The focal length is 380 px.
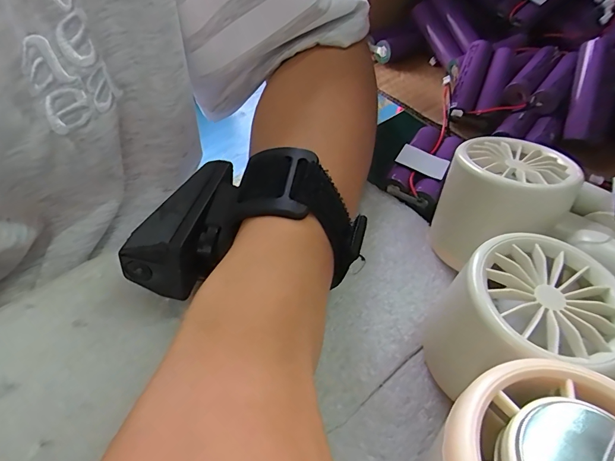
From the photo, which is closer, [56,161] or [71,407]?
[71,407]

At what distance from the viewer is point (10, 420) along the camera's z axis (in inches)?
5.60

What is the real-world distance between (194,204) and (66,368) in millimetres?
83

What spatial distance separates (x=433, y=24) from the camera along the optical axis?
334mm

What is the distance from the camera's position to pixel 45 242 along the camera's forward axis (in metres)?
0.21

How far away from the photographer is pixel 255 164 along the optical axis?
6.09 inches

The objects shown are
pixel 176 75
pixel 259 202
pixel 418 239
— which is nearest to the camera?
pixel 259 202

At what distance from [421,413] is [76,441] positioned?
13.0 centimetres

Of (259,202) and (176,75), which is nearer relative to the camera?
(259,202)

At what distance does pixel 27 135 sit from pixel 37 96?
17mm

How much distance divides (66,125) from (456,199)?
0.19 metres

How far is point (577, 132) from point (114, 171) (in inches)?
11.79

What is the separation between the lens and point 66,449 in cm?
13.9

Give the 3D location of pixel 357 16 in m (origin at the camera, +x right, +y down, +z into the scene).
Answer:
(0.028, -0.120, 0.216)

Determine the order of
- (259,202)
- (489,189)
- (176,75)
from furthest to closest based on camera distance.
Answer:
(176,75) → (489,189) → (259,202)

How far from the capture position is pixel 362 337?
172 mm

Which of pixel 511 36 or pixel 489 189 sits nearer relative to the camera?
pixel 489 189

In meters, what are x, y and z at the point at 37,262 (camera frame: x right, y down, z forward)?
(-0.147, 0.017, 0.210)

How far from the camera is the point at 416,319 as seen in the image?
0.18m

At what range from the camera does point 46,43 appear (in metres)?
0.15

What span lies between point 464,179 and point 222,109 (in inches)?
6.15

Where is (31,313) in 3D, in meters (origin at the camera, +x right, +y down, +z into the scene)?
(-0.121, 0.037, 0.170)

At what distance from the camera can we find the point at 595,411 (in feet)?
0.31
